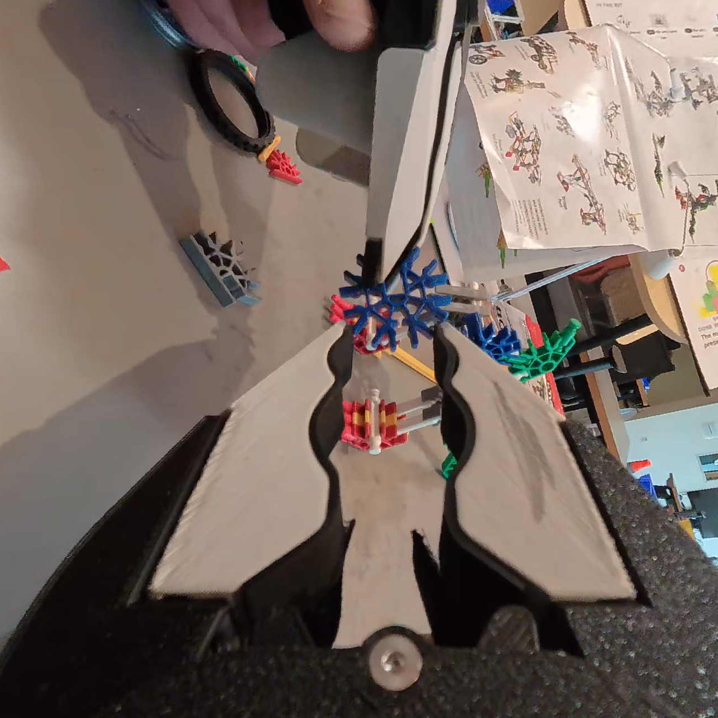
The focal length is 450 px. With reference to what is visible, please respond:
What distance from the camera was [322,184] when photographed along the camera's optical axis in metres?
0.279

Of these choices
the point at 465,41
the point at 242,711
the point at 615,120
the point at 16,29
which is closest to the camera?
the point at 242,711

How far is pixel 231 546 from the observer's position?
69 millimetres

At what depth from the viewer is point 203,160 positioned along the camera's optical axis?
202 millimetres

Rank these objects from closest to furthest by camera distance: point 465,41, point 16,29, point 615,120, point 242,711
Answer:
point 242,711 < point 16,29 < point 465,41 < point 615,120

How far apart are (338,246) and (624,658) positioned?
248 millimetres

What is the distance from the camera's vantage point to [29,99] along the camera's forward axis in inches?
5.88

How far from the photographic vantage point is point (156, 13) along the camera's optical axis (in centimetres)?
19.8

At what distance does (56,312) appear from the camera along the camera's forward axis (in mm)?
136

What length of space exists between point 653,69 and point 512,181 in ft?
0.717

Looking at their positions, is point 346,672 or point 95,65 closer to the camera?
point 346,672

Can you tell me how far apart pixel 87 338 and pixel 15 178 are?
48 mm

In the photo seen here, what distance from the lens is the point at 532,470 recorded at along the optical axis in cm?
7.9

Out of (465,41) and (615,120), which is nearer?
(465,41)

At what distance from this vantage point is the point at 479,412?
95mm

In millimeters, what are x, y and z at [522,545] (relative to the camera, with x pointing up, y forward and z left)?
(-29, 66, -26)

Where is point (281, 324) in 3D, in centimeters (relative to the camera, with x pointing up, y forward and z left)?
(1.5, 21.1, 3.4)

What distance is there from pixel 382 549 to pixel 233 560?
17.0 cm

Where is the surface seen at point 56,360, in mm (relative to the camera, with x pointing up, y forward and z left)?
(-1, 132, 82)

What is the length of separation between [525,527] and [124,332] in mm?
134

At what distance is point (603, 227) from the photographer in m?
0.302

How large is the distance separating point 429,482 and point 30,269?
0.224 meters
